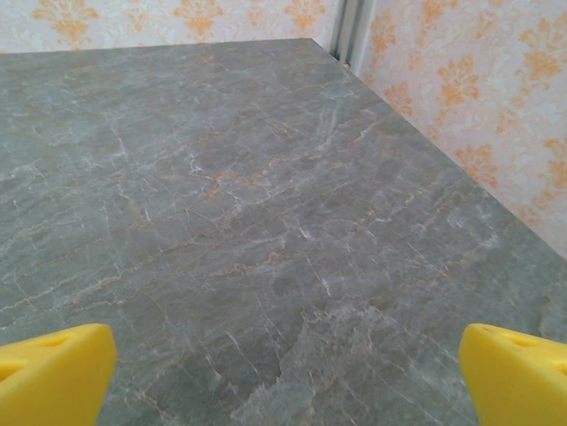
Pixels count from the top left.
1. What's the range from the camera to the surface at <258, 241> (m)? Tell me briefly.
Depth: 0.226 meters.
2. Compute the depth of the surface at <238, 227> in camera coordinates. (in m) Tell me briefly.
Roughly 0.233 meters from the viewpoint.
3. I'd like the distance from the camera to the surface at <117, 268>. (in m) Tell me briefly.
The depth is 0.201 meters.
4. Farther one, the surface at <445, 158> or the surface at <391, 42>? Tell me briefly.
It's the surface at <391, 42>.
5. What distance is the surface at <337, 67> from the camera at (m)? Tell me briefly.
Looks like 0.433 meters.
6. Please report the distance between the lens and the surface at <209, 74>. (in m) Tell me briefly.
Approximately 0.382 meters.
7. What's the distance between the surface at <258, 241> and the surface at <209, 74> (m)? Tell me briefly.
approx 0.241 meters
